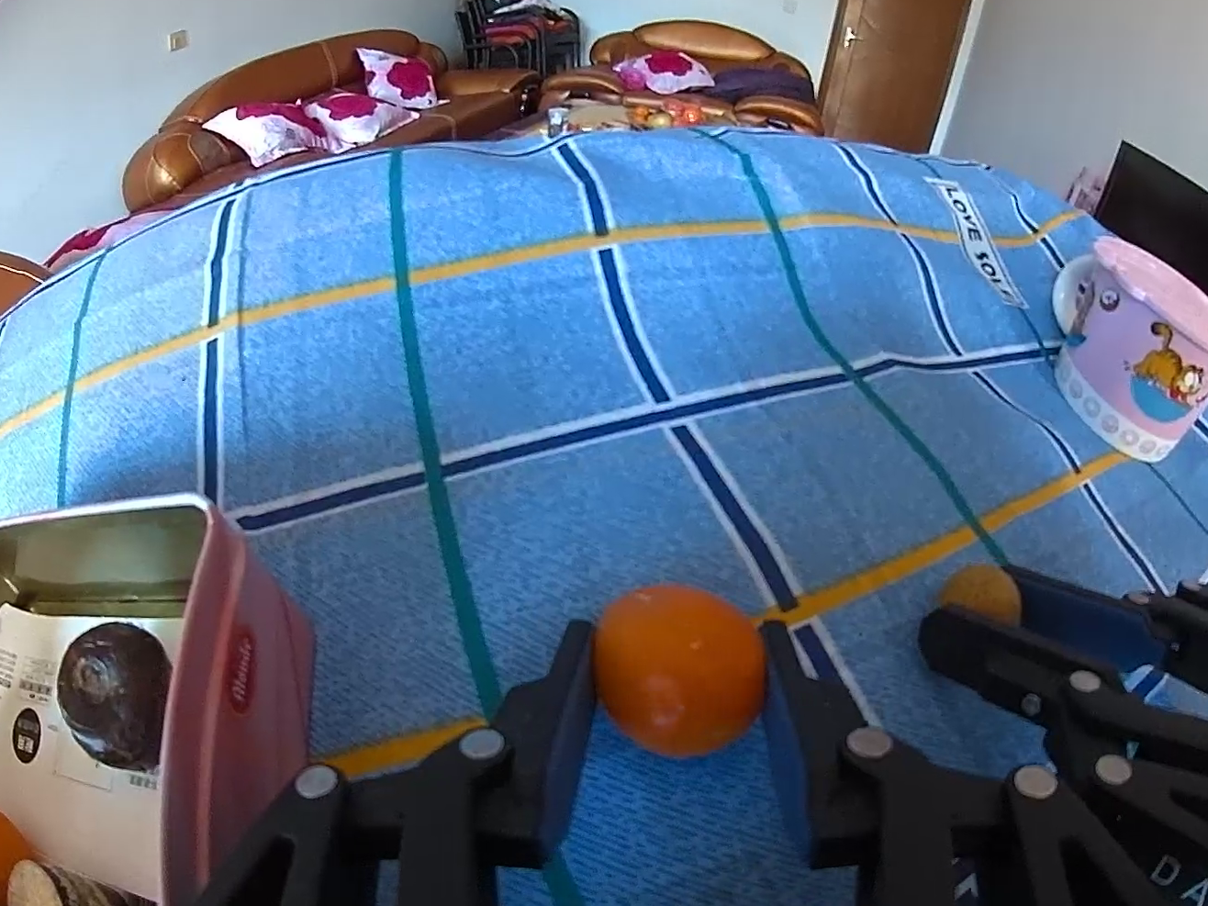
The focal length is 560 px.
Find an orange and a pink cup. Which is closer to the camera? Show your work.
Orange: pixel (679, 657), depth ≈ 10.0 cm
Pink cup: pixel (1148, 351), depth ≈ 18.2 cm
Comparison: 10.0 < 18.2
Closer to the camera: orange
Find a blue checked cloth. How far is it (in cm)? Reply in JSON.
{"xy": [638, 397], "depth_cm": 18.6}
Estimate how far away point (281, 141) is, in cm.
125.0
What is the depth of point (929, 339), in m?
0.24
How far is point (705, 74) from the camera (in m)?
2.47
